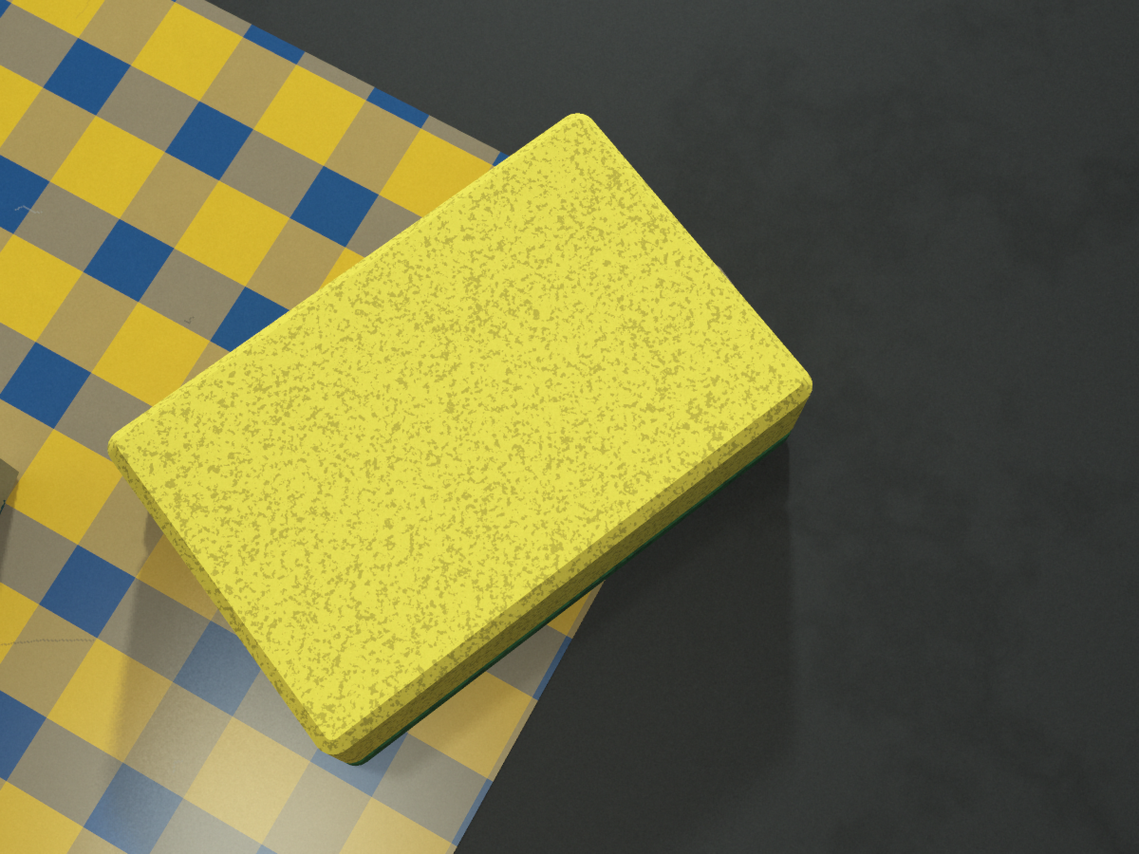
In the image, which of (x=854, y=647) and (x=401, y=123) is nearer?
(x=854, y=647)

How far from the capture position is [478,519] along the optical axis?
9.78 inches

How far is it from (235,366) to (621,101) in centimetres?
9.4

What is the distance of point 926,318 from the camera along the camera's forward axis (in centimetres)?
29.0

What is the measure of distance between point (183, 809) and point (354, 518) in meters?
0.06

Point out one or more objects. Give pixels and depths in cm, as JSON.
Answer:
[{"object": "sponge", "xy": [461, 436], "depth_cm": 25.2}]

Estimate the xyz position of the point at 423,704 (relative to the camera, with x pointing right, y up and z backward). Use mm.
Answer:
(-23, -45, -255)

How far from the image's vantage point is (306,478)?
0.821 ft

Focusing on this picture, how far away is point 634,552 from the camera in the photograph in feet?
0.89

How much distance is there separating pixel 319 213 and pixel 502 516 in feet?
0.26

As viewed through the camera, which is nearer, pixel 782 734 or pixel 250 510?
pixel 250 510

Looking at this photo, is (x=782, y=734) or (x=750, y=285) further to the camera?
(x=750, y=285)

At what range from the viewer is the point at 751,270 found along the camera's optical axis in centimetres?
29.3

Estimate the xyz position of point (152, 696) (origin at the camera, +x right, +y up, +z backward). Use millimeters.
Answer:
(-71, -46, -271)

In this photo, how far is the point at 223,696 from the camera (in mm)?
271

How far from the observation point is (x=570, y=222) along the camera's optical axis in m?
0.26

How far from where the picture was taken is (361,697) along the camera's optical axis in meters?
0.24

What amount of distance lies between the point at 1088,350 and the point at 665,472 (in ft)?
0.30
